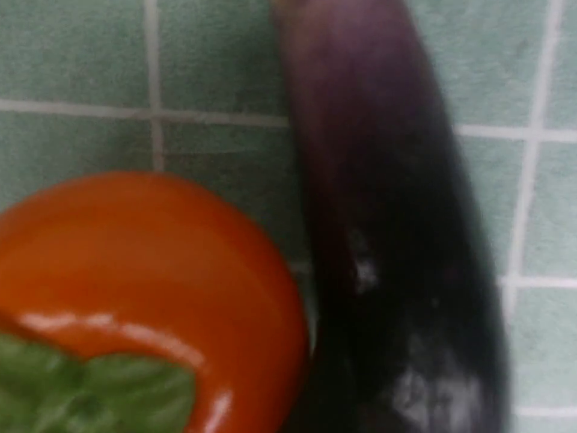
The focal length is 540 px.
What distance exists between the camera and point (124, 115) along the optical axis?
133 mm

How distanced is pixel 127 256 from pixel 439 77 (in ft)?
0.282

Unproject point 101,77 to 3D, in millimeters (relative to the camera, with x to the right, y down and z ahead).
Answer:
(-45, -33, 131)

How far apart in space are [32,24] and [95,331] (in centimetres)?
8.1

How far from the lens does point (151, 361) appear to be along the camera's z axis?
0.086 m

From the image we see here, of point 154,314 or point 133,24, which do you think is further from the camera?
point 133,24

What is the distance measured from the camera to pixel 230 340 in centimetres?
9.1

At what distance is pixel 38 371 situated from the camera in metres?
0.084

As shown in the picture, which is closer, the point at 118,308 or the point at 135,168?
the point at 118,308

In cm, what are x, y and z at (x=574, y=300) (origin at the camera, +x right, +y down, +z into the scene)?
(7.6, 2.2, 14.8)

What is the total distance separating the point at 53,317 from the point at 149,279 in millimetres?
16

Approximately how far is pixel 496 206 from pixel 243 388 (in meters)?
0.084

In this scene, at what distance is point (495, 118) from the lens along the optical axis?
135 millimetres

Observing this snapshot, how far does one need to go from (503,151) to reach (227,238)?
7.8 centimetres

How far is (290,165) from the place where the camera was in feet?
0.450

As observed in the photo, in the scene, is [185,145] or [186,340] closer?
[186,340]

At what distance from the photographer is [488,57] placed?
131 millimetres

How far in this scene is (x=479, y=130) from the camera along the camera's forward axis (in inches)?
5.35

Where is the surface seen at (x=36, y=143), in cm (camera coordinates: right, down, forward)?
(-6.3, -1.8, 13.5)

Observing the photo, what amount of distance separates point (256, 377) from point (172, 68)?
0.077 m

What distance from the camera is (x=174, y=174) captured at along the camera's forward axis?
0.137 metres
